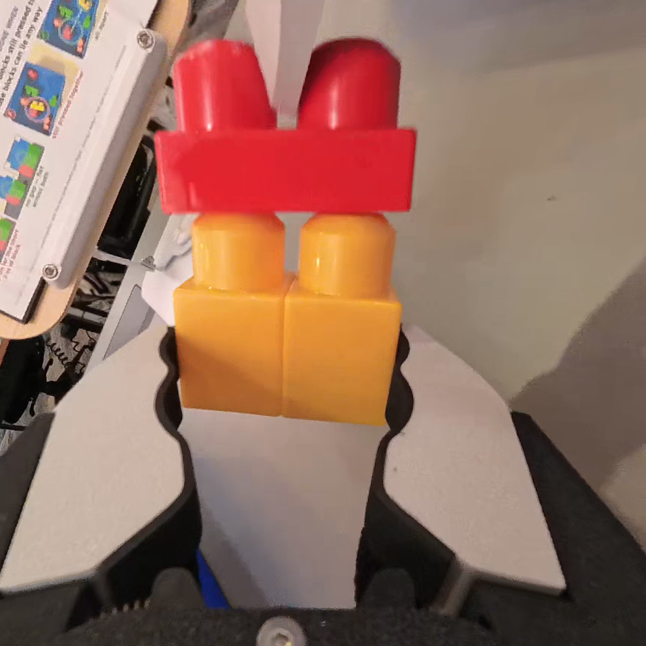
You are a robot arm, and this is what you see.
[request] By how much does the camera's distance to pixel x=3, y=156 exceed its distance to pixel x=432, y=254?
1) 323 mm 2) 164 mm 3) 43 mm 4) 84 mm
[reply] 4
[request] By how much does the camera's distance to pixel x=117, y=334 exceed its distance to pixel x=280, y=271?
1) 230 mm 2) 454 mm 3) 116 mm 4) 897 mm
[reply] 2
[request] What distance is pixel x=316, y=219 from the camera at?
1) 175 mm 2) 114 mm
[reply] 2
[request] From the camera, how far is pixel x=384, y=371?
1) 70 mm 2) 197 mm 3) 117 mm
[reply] 3
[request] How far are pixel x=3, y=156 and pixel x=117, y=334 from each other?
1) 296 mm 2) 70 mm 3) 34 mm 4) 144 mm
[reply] 1
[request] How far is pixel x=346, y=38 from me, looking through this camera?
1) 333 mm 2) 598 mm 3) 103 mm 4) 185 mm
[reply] 3
